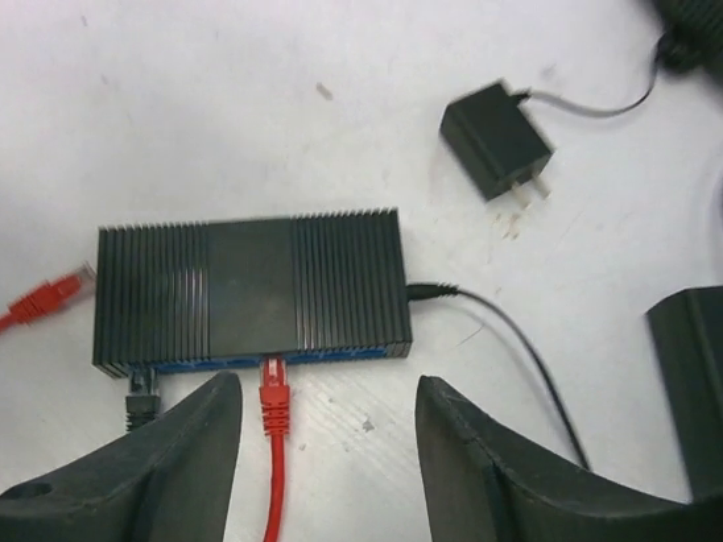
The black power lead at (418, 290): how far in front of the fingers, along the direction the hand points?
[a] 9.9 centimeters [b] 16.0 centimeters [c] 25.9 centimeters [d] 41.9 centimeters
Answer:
[a] 9.9 centimeters
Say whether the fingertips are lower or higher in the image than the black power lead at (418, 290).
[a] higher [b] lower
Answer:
[b] lower
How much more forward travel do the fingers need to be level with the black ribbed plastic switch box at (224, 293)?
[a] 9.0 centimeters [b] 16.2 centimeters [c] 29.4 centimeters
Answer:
[a] 9.0 centimeters
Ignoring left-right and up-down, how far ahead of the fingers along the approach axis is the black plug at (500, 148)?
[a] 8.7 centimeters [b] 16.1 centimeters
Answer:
[b] 16.1 centimeters
